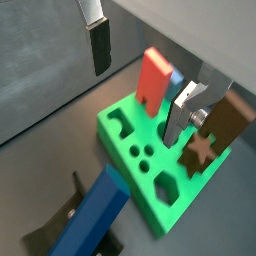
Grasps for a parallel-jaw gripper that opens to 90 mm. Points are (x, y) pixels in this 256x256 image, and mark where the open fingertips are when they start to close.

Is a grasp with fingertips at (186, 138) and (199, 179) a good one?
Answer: Yes

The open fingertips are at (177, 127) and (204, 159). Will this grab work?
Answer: No

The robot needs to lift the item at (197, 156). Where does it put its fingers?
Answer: [[179, 141], [208, 176]]

